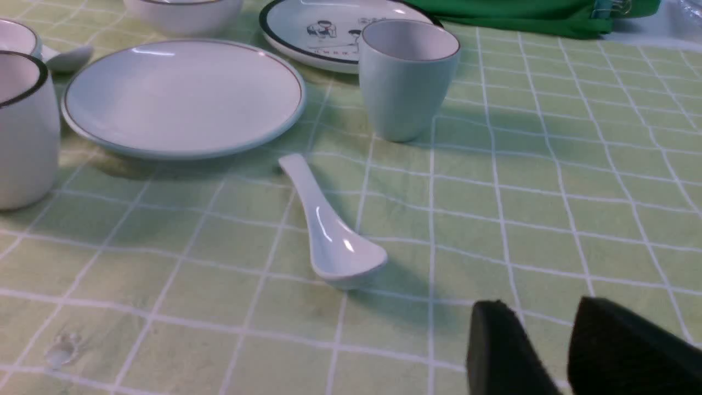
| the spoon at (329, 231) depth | 309 millimeters |
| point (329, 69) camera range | 458 millimeters |
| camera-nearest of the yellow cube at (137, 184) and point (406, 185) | not in the image |
